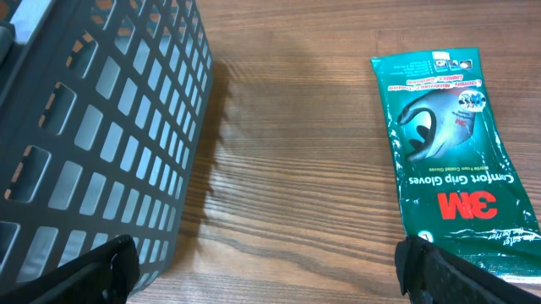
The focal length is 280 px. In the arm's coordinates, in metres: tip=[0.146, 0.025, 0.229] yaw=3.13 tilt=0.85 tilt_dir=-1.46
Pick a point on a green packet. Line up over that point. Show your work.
Green packet: pixel (467, 209)
Spot straight below the gripper: (298, 259)
Offset right in the picture ~ 0.188 m
Offset up in the picture ~ 0.051 m
Picture right, in the arm's axes = (cos(yaw), sin(yaw)) = (cos(3.13), sin(3.13)) = (-1.000, 0.012)
Picture up, in the arm's axes = (-sin(yaw), cos(yaw)) = (-0.012, -1.000)
Move = offset right * picture right + offset up * picture up = 0.188 * (-1.000, 0.012) + 0.051 * (-0.012, -1.000) = (-0.189, -0.049) m
Target = tip + move = (0.146, 0.025) + (-0.189, -0.049) = (-0.043, -0.024) m
Distance to move = sqrt((-0.189)**2 + (-0.049)**2) = 0.195 m
Lined up to begin with (within 0.02 m)? 0.195 >= 0.02, so no
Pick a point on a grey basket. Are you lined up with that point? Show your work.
Grey basket: pixel (106, 79)
Spot straight below the gripper: (298, 259)
Offset right in the picture ~ -0.113 m
Offset up in the picture ~ 0.106 m
Picture right, in the arm's axes = (cos(yaw), sin(yaw)) = (cos(3.13), sin(3.13)) = (-1.000, 0.012)
Picture up, in the arm's axes = (-sin(yaw), cos(yaw)) = (-0.012, -1.000)
Move = offset right * picture right + offset up * picture up = -0.113 * (-1.000, 0.012) + 0.106 * (-0.012, -1.000) = (0.112, -0.107) m
Target = tip + move = (0.146, 0.025) + (0.112, -0.107) = (0.258, -0.082) m
Distance to move = sqrt(0.112**2 + (-0.107)**2) = 0.155 m
Lined up (within 0.02 m)? 0.155 >= 0.02, so no
